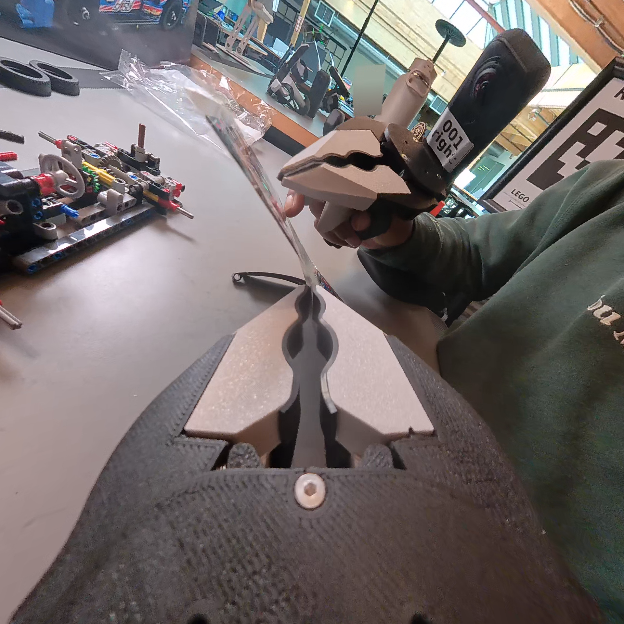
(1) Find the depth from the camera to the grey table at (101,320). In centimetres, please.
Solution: approx. 15.9cm
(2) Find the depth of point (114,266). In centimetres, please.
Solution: approx. 18.9cm
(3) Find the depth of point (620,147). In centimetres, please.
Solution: approx. 50.2cm
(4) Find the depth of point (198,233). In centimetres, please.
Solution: approx. 26.3cm
